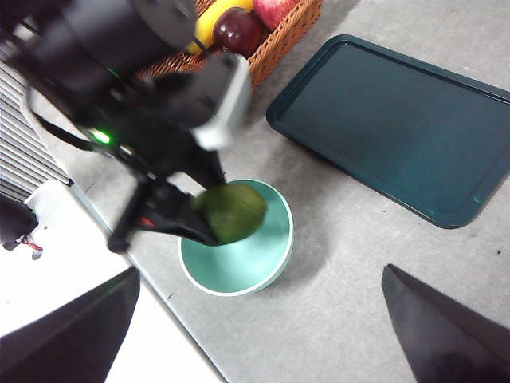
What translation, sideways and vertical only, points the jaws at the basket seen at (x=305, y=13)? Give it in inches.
2.2 to the right; 4.5 up

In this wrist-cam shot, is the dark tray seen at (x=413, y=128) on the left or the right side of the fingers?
right

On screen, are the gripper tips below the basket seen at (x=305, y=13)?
yes

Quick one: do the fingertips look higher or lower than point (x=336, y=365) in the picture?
higher

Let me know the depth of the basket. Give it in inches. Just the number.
18.2

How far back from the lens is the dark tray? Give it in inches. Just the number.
15.4

